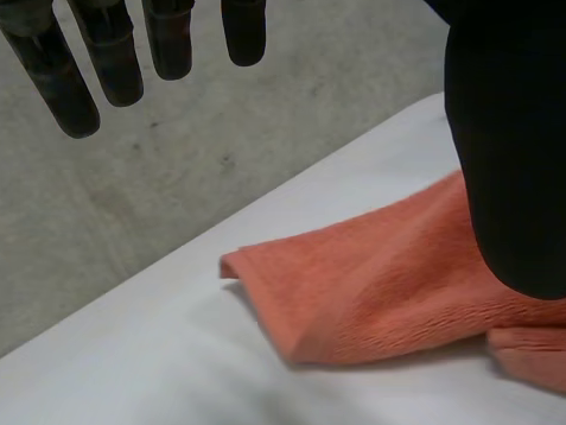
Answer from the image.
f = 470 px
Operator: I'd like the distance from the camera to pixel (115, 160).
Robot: ~61.6 cm
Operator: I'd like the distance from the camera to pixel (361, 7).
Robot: ~84.1 cm
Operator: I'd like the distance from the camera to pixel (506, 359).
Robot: ~19.4 cm
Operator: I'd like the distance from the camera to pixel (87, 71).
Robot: ~59.3 cm
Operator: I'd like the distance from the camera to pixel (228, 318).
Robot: ~36.4 cm
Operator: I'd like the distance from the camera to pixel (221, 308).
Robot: ~38.9 cm
